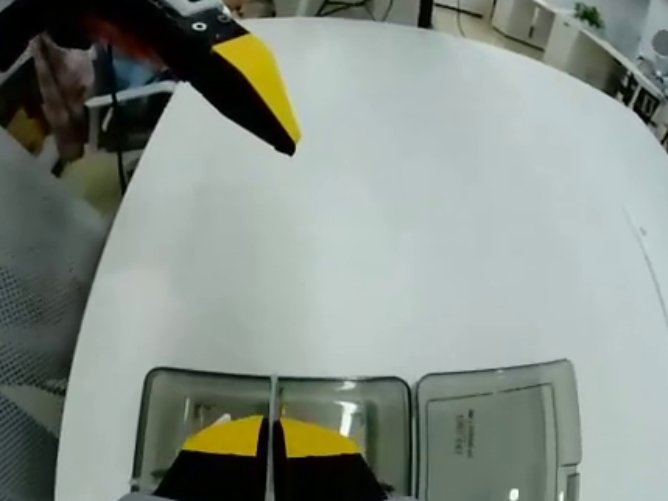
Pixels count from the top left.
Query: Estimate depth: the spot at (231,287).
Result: 196 mm
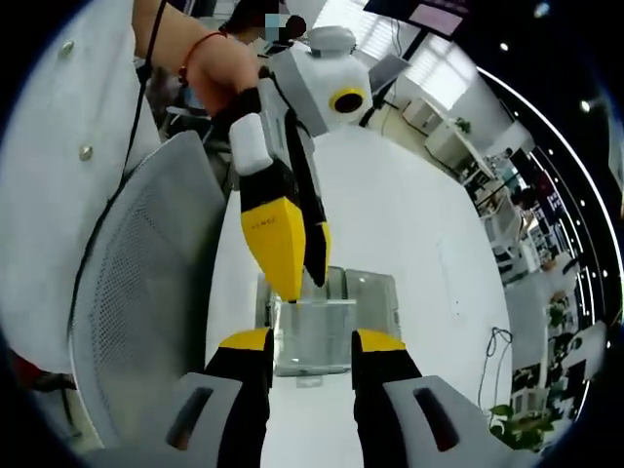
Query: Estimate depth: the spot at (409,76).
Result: 3211 mm
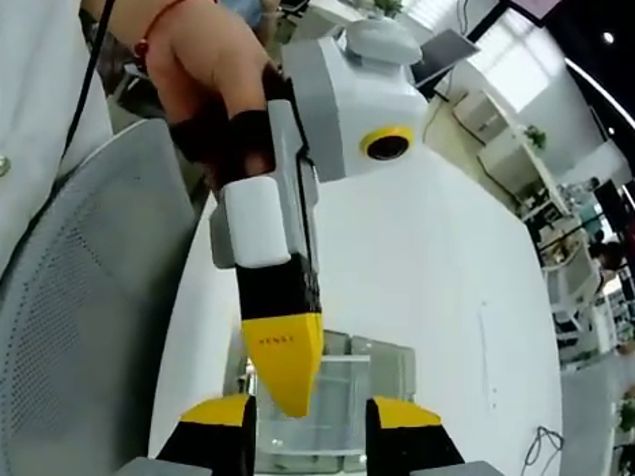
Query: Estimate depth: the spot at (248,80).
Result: 104 mm
